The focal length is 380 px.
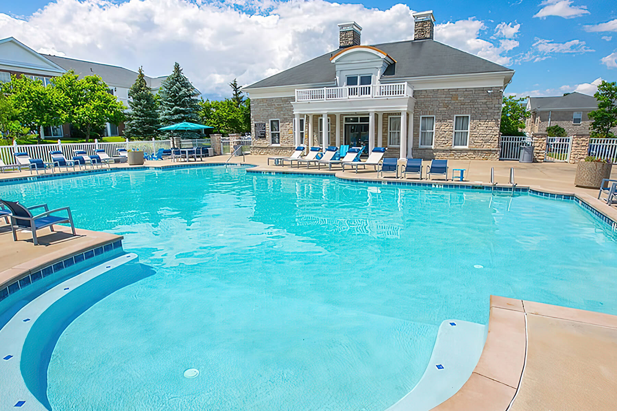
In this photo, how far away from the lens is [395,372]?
3334 mm

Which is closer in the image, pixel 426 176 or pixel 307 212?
pixel 307 212

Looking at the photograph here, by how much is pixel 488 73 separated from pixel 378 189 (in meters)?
10.3

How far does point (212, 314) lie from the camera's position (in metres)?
4.42

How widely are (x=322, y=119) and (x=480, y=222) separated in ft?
51.6

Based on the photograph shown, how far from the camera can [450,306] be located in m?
4.52

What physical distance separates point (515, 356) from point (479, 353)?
657 millimetres

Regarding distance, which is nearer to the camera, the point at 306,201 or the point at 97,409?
the point at 97,409

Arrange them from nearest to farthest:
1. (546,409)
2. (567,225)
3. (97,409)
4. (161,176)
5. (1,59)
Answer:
(546,409) < (97,409) < (567,225) < (161,176) < (1,59)

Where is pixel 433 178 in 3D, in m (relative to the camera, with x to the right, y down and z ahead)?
(4.48, -0.95, 13.42)

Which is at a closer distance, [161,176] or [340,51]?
[161,176]

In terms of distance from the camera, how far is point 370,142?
65.5 feet

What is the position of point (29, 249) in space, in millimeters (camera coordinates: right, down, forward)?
(-4068, 637, 5473)

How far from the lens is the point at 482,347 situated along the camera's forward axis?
3371 millimetres

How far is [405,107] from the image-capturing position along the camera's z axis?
62.0ft

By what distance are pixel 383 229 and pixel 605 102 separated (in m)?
27.4

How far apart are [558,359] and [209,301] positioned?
12.1 feet

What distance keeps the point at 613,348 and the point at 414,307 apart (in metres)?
1.98

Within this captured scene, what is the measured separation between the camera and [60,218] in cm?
615

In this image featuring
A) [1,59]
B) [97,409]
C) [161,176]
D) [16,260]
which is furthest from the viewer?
[1,59]

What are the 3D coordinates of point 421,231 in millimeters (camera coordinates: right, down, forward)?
(2327, 540, 7738)

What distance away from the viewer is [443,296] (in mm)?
4773

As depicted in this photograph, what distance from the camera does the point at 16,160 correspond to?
59.2 feet
